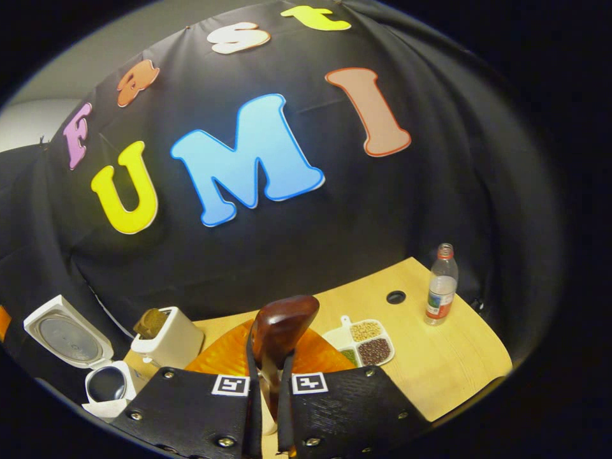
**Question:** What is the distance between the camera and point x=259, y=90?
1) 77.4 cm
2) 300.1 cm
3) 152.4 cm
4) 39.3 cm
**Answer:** 4

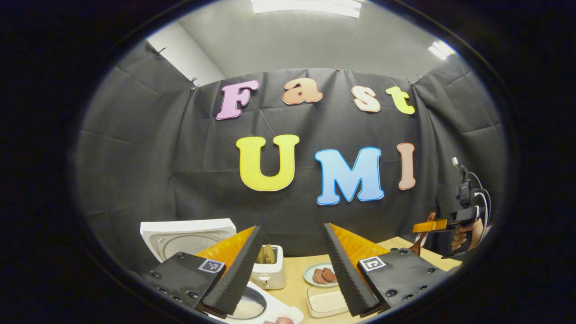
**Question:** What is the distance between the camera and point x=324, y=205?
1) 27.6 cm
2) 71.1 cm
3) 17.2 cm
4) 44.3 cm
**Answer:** 2

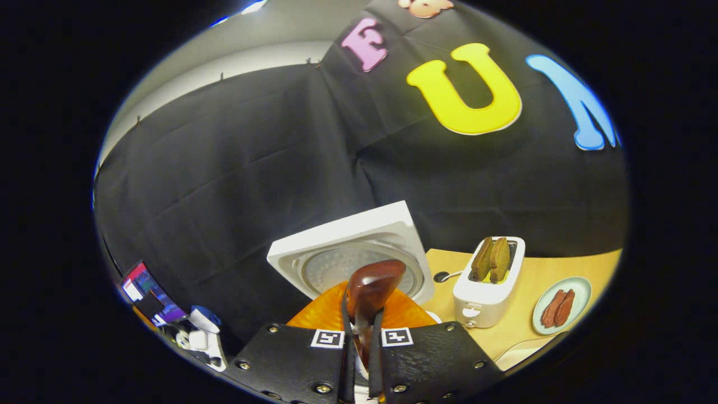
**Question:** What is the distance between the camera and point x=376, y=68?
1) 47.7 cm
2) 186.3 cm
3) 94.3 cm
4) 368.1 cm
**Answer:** 1

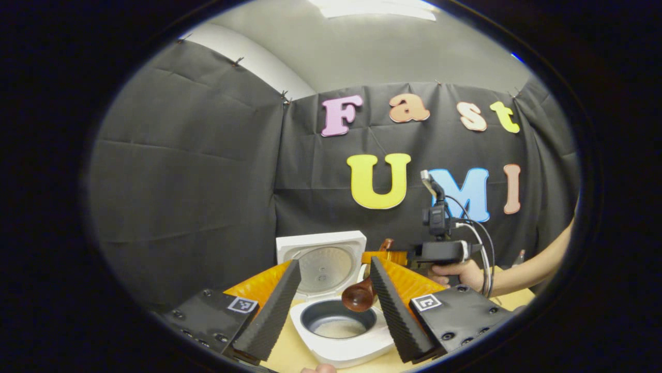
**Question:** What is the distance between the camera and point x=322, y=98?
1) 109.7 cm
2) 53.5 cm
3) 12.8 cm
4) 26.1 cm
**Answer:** 1

